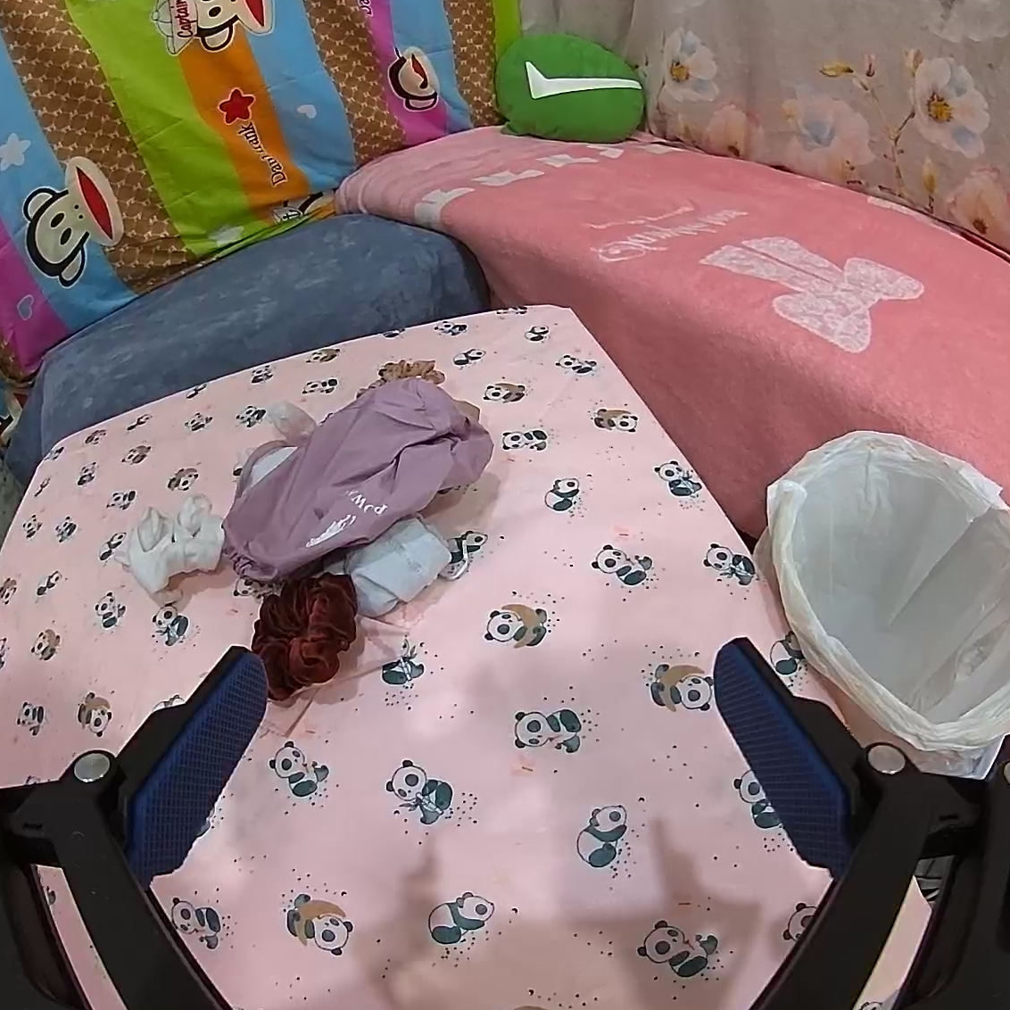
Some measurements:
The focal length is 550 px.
Question: To slide the dark red scrunchie to the nearest side edge of the photo, which way should it move, right or left?
Answer: left

Question: Which way should I slide the crop box to centre the dark red scrunchie, left or right?
Answer: left

